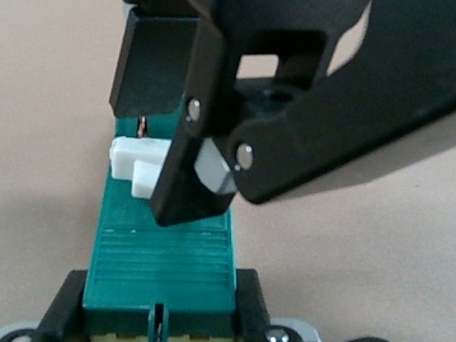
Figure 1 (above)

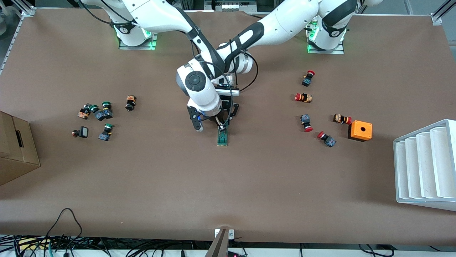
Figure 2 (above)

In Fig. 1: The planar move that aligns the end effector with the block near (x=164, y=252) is 0.2 cm to the right and 2.2 cm up.
